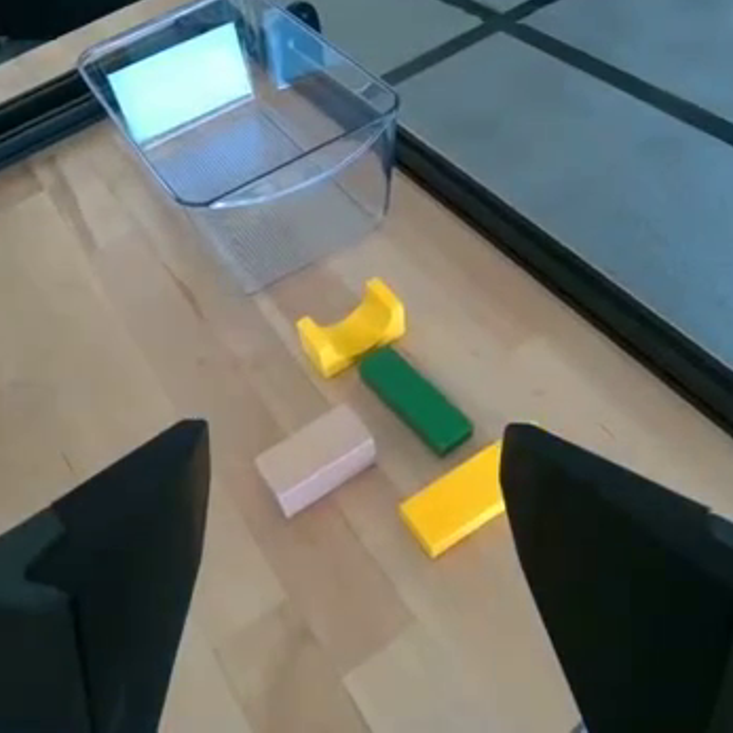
Treating the picture as a map oriented with north at the top, which is further south: the yellow block near column 453, row 503 or the yellow arch?
A) the yellow arch B) the yellow block
B

In the camera's view, should the gripper head left or right to get from the yellow block near column 453, row 503 to the tan bar near column 315, row 463?
A) left B) right
A

